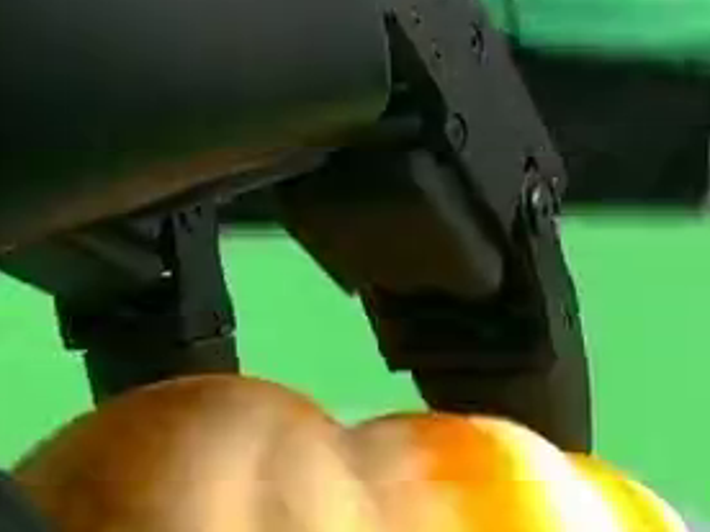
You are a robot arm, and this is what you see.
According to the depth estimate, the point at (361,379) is 14.5 inches from the camera.
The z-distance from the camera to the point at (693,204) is 34.6 inches.
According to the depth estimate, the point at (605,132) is 33.4 inches from the camera.
